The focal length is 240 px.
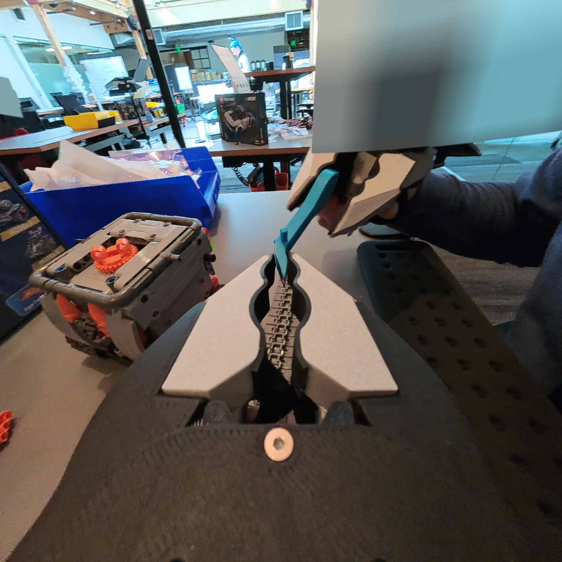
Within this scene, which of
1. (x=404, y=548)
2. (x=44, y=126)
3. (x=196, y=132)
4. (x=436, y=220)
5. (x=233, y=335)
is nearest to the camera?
(x=404, y=548)

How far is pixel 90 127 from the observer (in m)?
2.039

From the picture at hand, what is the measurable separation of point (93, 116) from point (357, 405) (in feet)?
9.441

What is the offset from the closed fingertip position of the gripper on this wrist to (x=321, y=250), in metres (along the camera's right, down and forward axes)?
(0.062, -0.031, 0.210)

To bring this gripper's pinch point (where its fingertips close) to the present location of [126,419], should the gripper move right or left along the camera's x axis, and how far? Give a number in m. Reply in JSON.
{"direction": "left", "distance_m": 0.038}

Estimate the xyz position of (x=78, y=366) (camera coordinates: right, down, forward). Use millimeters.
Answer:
(-202, 85, 235)

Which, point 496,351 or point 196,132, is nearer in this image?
point 496,351

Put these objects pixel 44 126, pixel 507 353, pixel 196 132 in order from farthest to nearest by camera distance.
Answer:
pixel 196 132 > pixel 44 126 > pixel 507 353

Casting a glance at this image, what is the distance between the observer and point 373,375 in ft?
0.220

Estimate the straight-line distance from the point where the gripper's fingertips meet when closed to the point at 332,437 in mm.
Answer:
113

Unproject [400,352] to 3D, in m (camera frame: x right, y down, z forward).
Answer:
(0.037, 0.022, 0.074)

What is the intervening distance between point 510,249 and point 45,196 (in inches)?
26.20

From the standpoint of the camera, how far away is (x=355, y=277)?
308mm

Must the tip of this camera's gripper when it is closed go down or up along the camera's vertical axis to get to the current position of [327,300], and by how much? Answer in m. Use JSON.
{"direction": "down", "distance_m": 0.023}

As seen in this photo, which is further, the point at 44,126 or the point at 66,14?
the point at 66,14

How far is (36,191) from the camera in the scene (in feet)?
1.141

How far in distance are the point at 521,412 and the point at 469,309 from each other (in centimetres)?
9.6

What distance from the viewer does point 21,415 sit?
20.2cm

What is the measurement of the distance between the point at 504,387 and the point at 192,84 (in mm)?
6171

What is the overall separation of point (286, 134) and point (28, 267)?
169.5cm

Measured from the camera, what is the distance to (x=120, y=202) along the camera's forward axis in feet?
1.217

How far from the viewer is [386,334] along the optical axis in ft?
0.264

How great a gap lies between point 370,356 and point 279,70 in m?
2.607

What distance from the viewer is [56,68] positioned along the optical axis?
4.878 m

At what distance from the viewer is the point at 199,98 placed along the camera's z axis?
15.239ft

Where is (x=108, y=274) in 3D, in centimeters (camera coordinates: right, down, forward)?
(-12.2, -0.4, 16.7)

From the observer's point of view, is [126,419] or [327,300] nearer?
[126,419]
